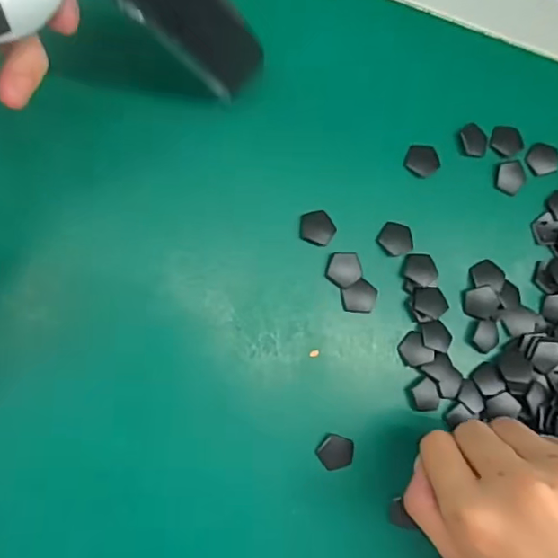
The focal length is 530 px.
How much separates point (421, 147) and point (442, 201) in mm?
32

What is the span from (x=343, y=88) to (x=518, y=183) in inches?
4.55

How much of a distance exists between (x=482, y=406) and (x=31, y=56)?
26.9cm

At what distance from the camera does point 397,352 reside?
0.953ft

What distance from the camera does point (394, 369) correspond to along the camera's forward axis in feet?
0.945

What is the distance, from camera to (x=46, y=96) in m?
0.255

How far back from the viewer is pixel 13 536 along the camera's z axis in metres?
0.235

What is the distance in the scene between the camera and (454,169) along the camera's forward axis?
0.308m

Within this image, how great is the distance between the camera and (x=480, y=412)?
0.964 feet

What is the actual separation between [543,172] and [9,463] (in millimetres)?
332

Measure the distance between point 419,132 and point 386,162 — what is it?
0.083 ft

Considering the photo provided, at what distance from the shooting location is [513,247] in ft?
1.042

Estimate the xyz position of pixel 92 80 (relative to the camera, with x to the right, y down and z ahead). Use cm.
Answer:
(-9.4, -9.8, 26.5)

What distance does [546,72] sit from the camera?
338 mm

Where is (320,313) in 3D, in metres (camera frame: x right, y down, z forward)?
(0.021, 0.019, 0.280)

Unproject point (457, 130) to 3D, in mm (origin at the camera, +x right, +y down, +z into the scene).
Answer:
(99, -82, 312)

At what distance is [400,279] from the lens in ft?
0.968
